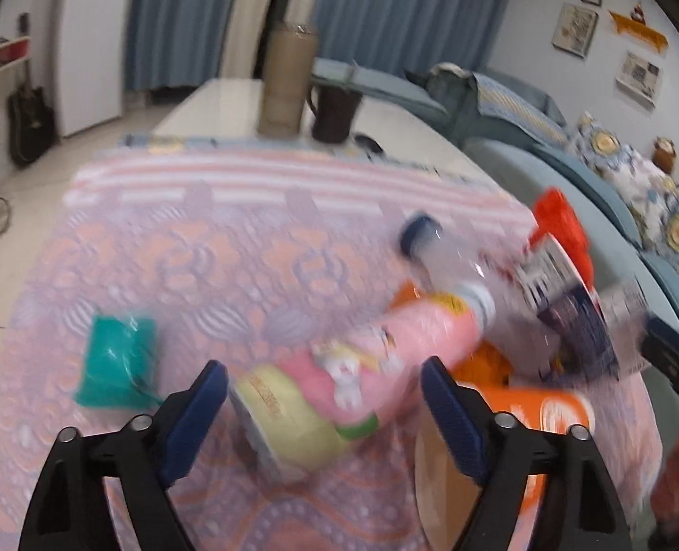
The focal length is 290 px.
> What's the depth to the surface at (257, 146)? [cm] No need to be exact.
It's roughly 36 centimetres from the lens.
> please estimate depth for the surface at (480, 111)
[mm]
Maybe 932 millimetres.
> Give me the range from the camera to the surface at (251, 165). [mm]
About 313 millimetres from the camera.
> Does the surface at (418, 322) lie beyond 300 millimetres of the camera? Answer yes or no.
No
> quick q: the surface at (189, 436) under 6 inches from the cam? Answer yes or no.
Yes
